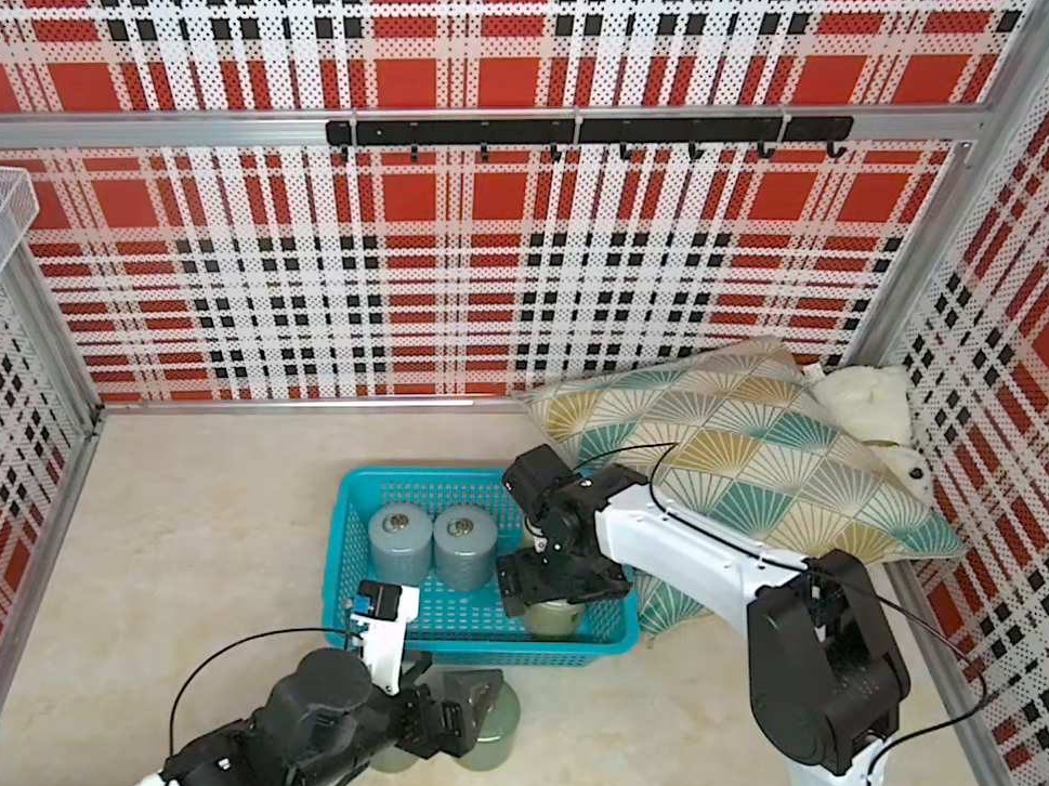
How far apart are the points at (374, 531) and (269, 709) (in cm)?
42.3
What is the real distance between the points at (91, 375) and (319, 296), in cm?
39.8
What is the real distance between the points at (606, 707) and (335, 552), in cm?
37.1
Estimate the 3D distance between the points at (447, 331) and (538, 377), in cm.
17.5
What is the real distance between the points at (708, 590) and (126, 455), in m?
0.899
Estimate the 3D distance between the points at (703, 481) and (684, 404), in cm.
12.8
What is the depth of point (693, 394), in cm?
101.9
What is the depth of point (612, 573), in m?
0.873
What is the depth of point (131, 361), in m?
1.226
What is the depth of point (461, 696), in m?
0.651
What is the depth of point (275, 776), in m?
0.583
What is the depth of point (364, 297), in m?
1.145
